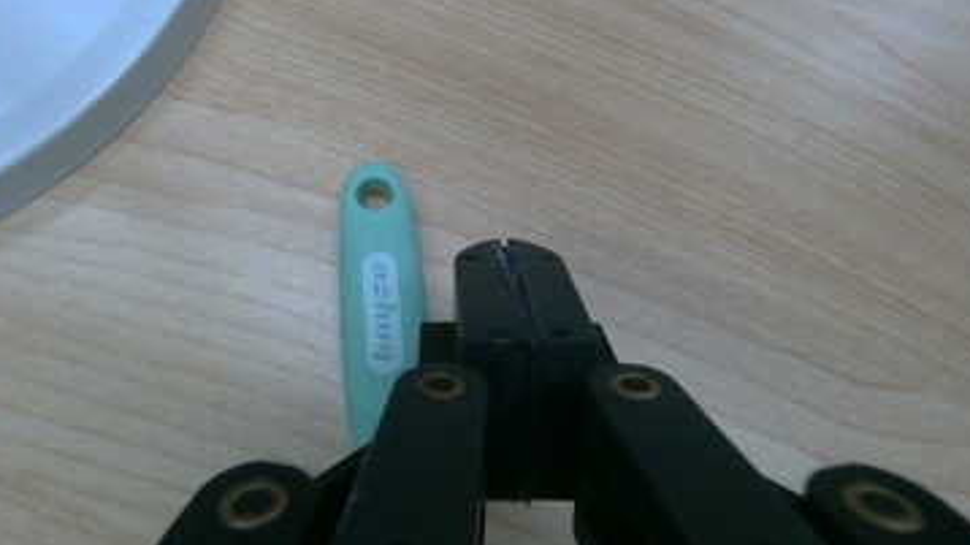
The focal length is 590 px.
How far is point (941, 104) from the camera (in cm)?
15.8
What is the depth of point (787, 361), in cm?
13.1
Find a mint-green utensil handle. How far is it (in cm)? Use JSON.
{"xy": [380, 294], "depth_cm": 11.9}
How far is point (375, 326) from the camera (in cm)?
11.6
